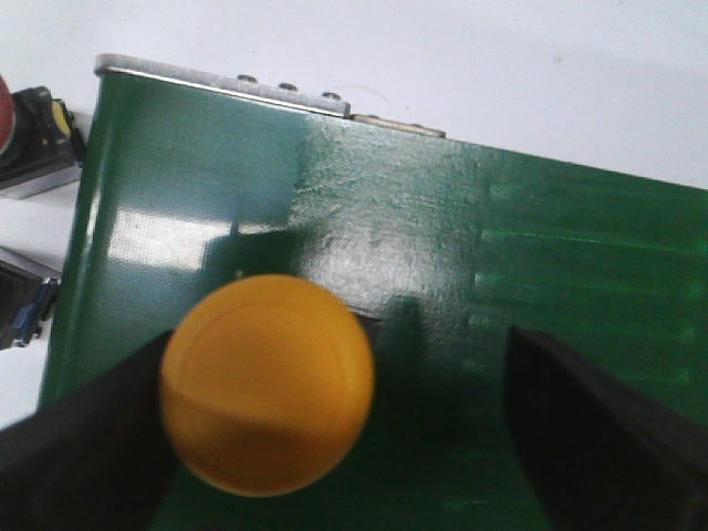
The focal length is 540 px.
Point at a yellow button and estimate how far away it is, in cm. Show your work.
Pixel: (267, 378)
Edges: (267, 276), (267, 495)
Size in the image = 495 - 276 = 219 px
Real size ~ 3.8 cm
Depth = focal length * real size / size in the image = 540 * 3.8 / 219 = 9.4 cm
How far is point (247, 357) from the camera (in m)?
0.10
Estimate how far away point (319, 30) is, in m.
0.25
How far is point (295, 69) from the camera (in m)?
0.24
